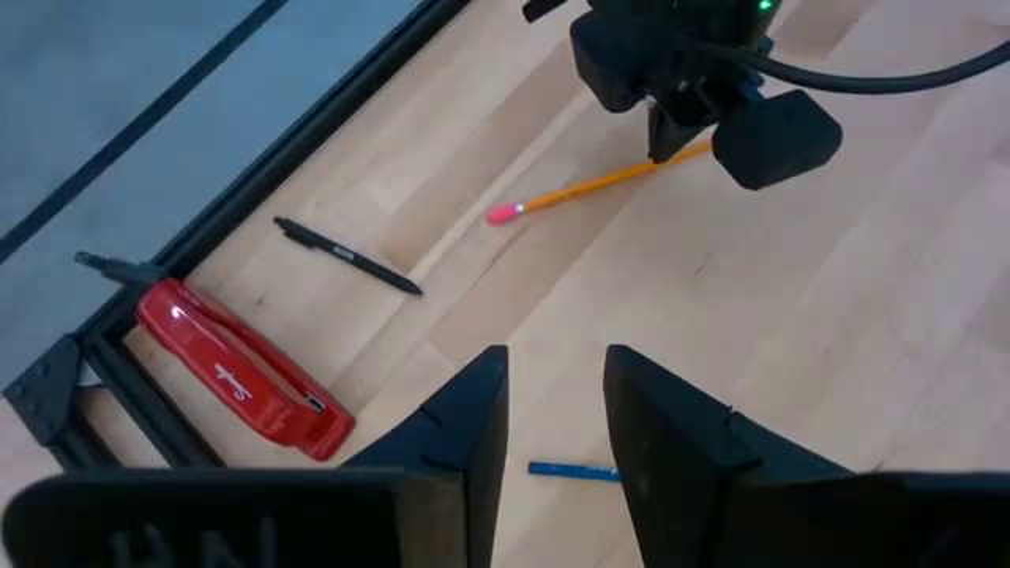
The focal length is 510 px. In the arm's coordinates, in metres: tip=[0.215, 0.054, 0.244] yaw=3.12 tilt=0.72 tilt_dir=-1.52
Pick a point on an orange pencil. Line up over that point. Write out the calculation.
Orange pencil: pixel (507, 212)
Spot straight below the gripper: (549, 451)
Offset right in the picture ~ -0.028 m
Offset up in the picture ~ 0.182 m
Picture right, in the arm's axes = (cos(yaw), sin(yaw)) = (cos(3.12), sin(3.12)) = (-1.000, 0.022)
Picture up, in the arm's axes = (-sin(yaw), cos(yaw)) = (-0.022, -1.000)
Move = offset right * picture right + offset up * picture up = -0.028 * (-1.000, 0.022) + 0.182 * (-0.022, -1.000) = (0.024, -0.183) m
New position = tip + move = (0.215, 0.054) + (0.024, -0.183) = (0.239, -0.129) m
Distance to move = sqrt(0.024**2 + (-0.183)**2) = 0.185 m
Lined up already (within 0.02 m)? 0.185 >= 0.02, so no
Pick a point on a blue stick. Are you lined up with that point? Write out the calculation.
Blue stick: pixel (542, 467)
Spot straight below the gripper: (549, 451)
Offset right in the picture ~ -0.005 m
Offset up in the picture ~ -0.011 m
Picture right, in the arm's axes = (cos(yaw), sin(yaw)) = (cos(3.12), sin(3.12)) = (-1.000, 0.022)
Picture up, in the arm's axes = (-sin(yaw), cos(yaw)) = (-0.022, -1.000)
Move = offset right * picture right + offset up * picture up = -0.005 * (-1.000, 0.022) + (-0.011) * (-0.022, -1.000) = (0.005, 0.011) m
New position = tip + move = (0.215, 0.054) + (0.005, 0.011) = (0.220, 0.065) m
Distance to move = sqrt(0.005**2 + 0.011**2) = 0.012 m
Lined up (within 0.02 m)? 0.012 < 0.02, so yes
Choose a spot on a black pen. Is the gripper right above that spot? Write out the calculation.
Black pen: pixel (300, 234)
Spot straight below the gripper: (549, 451)
Offset right in the picture ~ -0.199 m
Offset up in the picture ~ 0.171 m
Picture right, in the arm's axes = (cos(yaw), sin(yaw)) = (cos(3.12), sin(3.12)) = (-1.000, 0.022)
Picture up, in the arm's axes = (-sin(yaw), cos(yaw)) = (-0.022, -1.000)
Move = offset right * picture right + offset up * picture up = -0.199 * (-1.000, 0.022) + 0.171 * (-0.022, -1.000) = (0.195, -0.175) m
New position = tip + move = (0.215, 0.054) + (0.195, -0.175) = (0.410, -0.121) m
Distance to move = sqrt(0.195**2 + (-0.175)**2) = 0.262 m
Lined up (within 0.02 m)? 0.262 >= 0.02, so no
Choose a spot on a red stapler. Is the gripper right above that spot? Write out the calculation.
Red stapler: pixel (240, 365)
Spot straight below the gripper: (549, 451)
Offset right in the picture ~ -0.201 m
Offset up in the picture ~ 0.052 m
Picture right, in the arm's axes = (cos(yaw), sin(yaw)) = (cos(3.12), sin(3.12)) = (-1.000, 0.022)
Picture up, in the arm's axes = (-sin(yaw), cos(yaw)) = (-0.022, -1.000)
Move = offset right * picture right + offset up * picture up = -0.201 * (-1.000, 0.022) + 0.052 * (-0.022, -1.000) = (0.200, -0.056) m
New position = tip + move = (0.215, 0.054) + (0.200, -0.056) = (0.415, -0.002) m
Distance to move = sqrt(0.200**2 + (-0.056)**2) = 0.208 m
Lined up (within 0.02 m)? 0.208 >= 0.02, so no
